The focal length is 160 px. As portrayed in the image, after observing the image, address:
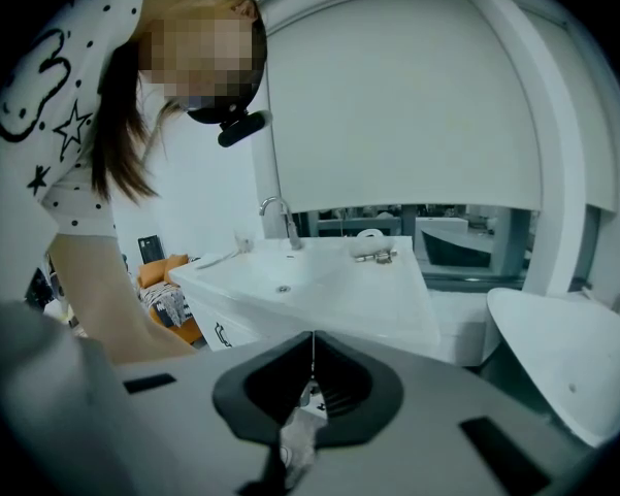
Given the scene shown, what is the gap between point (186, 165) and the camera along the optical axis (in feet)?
3.875

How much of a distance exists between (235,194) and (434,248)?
168.2 cm

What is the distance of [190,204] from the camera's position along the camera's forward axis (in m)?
1.287

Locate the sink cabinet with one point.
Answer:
[324,297]

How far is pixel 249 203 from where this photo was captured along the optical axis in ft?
2.987

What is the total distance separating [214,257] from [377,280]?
791 mm

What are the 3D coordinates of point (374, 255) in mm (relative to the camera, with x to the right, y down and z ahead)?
(220, 24, 502)

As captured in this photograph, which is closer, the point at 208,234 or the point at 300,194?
the point at 300,194

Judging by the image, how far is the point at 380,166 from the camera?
2.224 feet

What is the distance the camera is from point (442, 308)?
0.645 m

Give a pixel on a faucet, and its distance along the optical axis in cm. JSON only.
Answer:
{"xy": [294, 237], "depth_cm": 69.1}

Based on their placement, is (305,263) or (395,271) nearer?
(395,271)

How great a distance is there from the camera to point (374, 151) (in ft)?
2.184

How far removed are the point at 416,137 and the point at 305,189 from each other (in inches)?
25.40

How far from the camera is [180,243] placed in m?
1.675

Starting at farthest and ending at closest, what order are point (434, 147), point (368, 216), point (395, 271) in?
point (368, 216)
point (434, 147)
point (395, 271)

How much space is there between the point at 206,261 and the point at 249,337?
19.48 inches

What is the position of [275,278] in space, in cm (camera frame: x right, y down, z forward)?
(-15.3, 13.9, 68.2)

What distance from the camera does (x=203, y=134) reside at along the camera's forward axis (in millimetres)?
961
